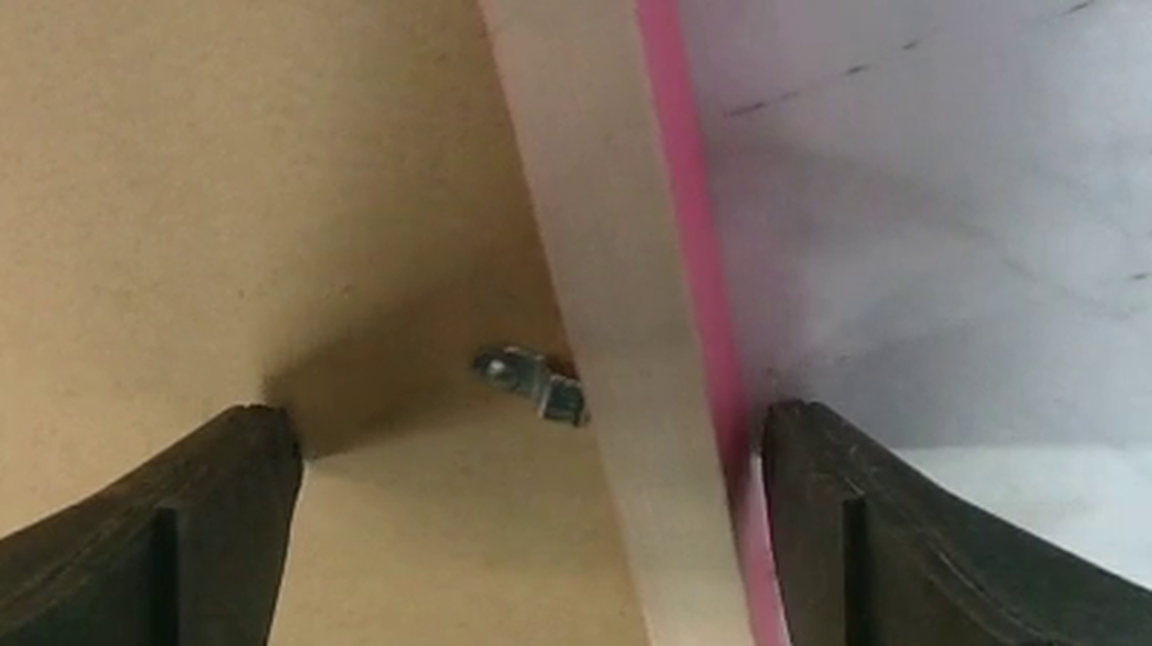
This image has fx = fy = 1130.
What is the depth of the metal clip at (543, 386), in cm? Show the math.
Real size ≈ 1.5 cm
Endpoints: (490, 350), (588, 416)
Size in the image = √((588 - 490)² + (416 - 350)²) = 118 px
Distance = focal length · real size / size in the image = 1130 · 1.5 / 118 = 14.4 cm
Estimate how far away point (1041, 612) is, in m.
0.078
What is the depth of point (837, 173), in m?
0.128
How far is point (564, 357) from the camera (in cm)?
13.7
